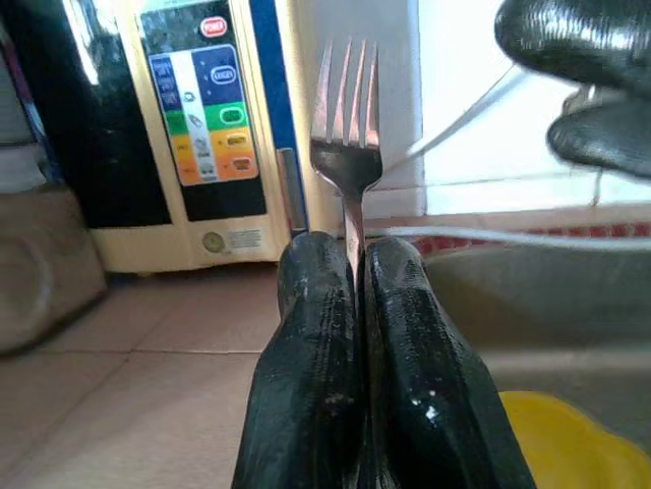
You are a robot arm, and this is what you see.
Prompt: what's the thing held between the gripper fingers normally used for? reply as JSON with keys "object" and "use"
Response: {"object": "fork", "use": "picking up and eating food"}

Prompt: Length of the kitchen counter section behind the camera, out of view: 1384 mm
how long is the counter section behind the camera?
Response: The counter section behind the camera is 1384 mm long.

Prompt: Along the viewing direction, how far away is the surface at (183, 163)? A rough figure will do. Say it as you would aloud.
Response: thirty-three centimetres

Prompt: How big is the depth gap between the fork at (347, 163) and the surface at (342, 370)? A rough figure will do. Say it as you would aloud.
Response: seven centimetres

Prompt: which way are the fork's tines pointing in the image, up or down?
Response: pointing up

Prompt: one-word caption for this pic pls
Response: Fork

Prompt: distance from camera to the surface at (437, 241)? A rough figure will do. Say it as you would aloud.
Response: forty-three centimetres

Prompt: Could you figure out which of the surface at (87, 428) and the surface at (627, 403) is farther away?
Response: the surface at (627, 403)

